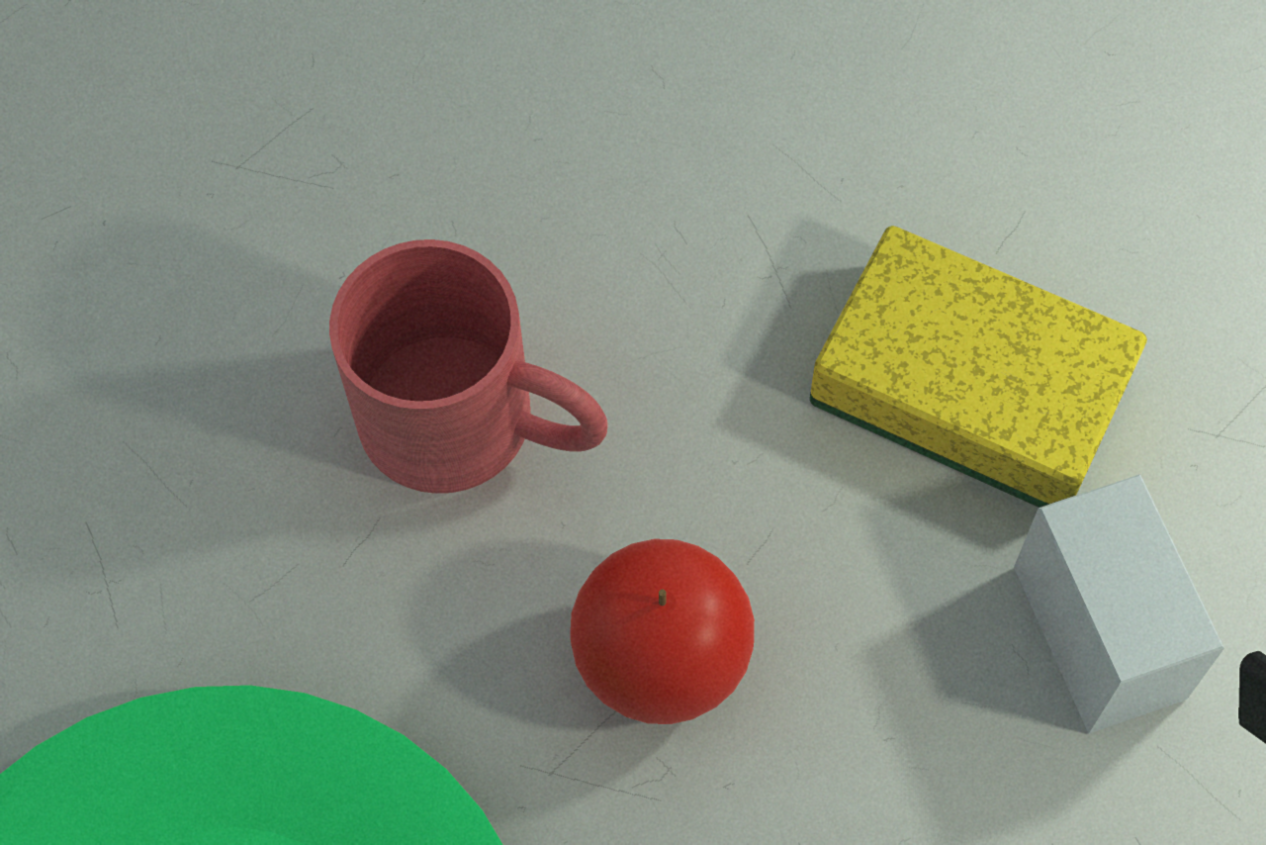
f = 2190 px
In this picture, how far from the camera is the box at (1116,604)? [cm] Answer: 76.6
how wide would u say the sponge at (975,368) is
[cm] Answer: 7.7
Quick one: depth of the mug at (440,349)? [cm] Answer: 87.3
